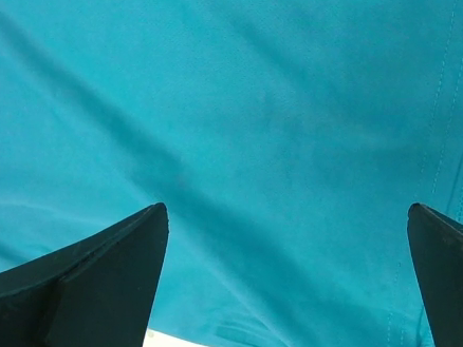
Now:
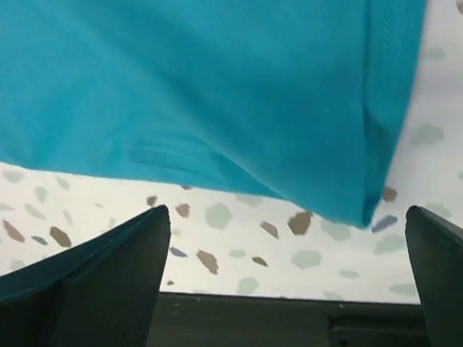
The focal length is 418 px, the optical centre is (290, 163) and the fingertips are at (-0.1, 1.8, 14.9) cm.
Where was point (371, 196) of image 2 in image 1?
out of view
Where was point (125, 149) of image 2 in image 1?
[214, 325]
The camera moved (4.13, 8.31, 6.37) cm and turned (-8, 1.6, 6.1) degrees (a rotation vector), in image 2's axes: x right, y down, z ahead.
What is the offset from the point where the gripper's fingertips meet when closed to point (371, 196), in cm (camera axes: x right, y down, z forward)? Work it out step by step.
In image 1: out of view, so can't triangulate
Depth ≈ 20.8 cm
Right of the camera = (x - centre x) × depth / focal length = (371 - 290) × 20.8 / 418 = 4.0 cm
Down from the camera = (y - centre y) × depth / focal length = (196 - 163) × 20.8 / 418 = 1.6 cm
From the fingertips = (right, down, depth) - fingertips = (4.0, 1.6, 20.8) - (-0.1, 1.8, 14.9) = (4.1, -0.2, 5.9) cm
Between the fingers? no
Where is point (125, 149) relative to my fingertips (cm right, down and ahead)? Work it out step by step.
In image 1: (214, 325)
Lens distortion: small
With the camera's turn undone = (214, 325) rotated by (8, -1.6, -6.1) degrees = (219, 269)
Disparity in y = 269 - 149 = 120 px
Pixels from centre = 269 - 163 = 106 px
Depth = (focal length × move down - pixels from centre × move ahead) / disparity = (418 × 8.31 - 106 × 6.37) / 120 = (3473.58 - 675.22) / 120 = 2798.36 / 120 = 23.3 cm
Right of the camera = (x - centre x) × depth / focal length = (125 - 290) × 23.3 / 418 = -9.2 cm
Down from the camera = (y - centre y) × depth / focal length = (149 - 163) × 23.3 / 418 = -0.8 cm
From the fingertips = (right, down, depth) - fingertips = (-9.2, -0.8, 23.3) - (-0.1, 1.8, 14.9) = (-9.1, -2.6, 8.4) cm
Between the fingers? no
